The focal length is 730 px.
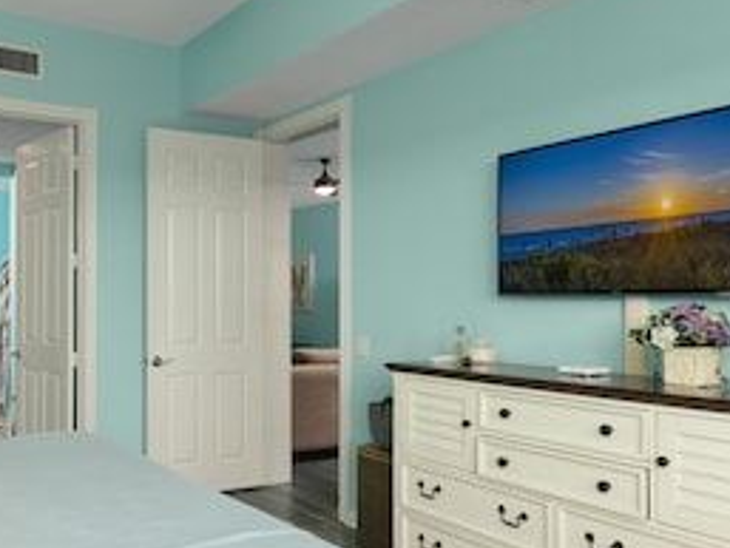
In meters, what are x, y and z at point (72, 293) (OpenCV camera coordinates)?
(-1.72, 0.11, 3.99)

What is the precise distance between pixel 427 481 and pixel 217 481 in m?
1.84

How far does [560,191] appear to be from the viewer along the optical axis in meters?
3.09

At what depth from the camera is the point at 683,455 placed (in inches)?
89.7

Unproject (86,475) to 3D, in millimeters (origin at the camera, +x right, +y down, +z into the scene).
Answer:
(-806, 581, 1957)

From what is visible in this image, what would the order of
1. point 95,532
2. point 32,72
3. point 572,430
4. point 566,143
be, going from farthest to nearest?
1. point 32,72
2. point 566,143
3. point 572,430
4. point 95,532

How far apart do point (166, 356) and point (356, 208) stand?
55.3 inches

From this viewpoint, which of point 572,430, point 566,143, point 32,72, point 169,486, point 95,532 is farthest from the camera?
point 32,72

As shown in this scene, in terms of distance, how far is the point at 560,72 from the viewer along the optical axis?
10.4 ft

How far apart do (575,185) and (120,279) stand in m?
2.53

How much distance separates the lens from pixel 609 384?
2.55m

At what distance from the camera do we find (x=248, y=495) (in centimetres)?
440

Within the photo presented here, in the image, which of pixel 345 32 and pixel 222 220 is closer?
pixel 345 32

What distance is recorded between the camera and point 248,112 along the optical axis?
454cm

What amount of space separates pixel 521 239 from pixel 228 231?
6.49 feet

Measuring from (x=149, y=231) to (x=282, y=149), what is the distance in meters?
1.09

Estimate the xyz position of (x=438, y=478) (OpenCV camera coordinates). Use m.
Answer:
(0.25, 0.80, 2.95)

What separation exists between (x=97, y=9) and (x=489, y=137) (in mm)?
2206

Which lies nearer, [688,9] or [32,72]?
[688,9]

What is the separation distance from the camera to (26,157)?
4.48m

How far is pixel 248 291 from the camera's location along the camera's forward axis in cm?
457

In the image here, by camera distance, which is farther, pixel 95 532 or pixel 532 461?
pixel 532 461

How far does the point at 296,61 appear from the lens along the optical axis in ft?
11.7
